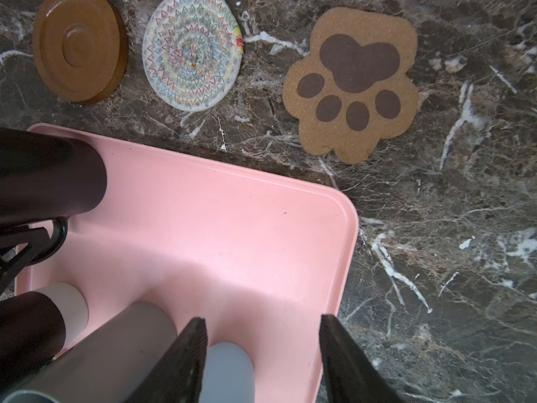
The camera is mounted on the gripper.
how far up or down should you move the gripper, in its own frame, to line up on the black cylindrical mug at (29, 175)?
up 0.9 inches
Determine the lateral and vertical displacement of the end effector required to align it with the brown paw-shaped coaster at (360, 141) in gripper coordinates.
right 3.4 inches; up 1.6 inches
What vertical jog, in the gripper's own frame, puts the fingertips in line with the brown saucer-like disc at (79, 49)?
up 4.5 inches
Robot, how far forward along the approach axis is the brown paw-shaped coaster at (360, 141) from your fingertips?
5.7 inches
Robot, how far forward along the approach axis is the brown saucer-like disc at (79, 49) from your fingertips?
8.7 inches
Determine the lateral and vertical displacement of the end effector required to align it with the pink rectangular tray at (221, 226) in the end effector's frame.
left 1.8 inches; down 1.7 inches
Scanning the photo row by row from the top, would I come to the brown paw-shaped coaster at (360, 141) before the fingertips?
yes
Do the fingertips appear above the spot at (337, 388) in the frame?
yes
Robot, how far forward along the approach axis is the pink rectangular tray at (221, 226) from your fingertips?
5.5 inches
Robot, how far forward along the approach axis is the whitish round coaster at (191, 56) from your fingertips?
7.7 inches
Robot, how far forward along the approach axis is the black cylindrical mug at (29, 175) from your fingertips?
4.3 inches
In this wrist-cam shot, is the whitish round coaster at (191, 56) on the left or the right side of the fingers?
left
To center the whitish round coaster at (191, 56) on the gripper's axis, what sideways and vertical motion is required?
left 2.9 inches; up 4.2 inches
